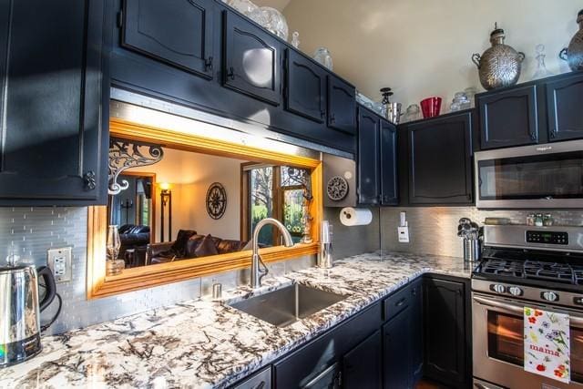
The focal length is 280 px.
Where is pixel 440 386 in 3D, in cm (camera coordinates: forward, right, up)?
(213, 113, -146)

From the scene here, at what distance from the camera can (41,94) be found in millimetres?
787

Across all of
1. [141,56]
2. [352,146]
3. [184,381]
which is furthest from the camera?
[352,146]

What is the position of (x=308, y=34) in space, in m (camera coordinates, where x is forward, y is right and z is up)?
(3.53, 0.21, 2.02)

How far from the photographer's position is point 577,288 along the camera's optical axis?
5.14 ft

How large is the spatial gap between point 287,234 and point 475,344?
5.14ft

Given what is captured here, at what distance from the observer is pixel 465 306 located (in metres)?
1.99

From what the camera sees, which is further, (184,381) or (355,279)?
(355,279)

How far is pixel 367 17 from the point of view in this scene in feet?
10.2

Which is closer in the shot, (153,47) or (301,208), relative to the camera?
(153,47)

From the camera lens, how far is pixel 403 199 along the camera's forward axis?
8.80ft

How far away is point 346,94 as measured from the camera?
2051mm

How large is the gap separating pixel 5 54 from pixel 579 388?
9.37 feet

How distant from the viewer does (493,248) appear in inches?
90.6

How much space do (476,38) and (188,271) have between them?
3.09 metres

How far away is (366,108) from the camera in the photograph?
229cm

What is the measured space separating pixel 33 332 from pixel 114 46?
3.13ft

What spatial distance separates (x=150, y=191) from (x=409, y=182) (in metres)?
2.29

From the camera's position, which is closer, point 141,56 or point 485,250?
point 141,56

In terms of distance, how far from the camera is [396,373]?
1.78 metres

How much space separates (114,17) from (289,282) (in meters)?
1.51

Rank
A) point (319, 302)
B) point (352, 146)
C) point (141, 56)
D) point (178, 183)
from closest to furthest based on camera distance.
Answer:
point (141, 56)
point (319, 302)
point (352, 146)
point (178, 183)

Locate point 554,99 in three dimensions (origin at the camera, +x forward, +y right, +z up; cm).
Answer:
(192, 180, 65)
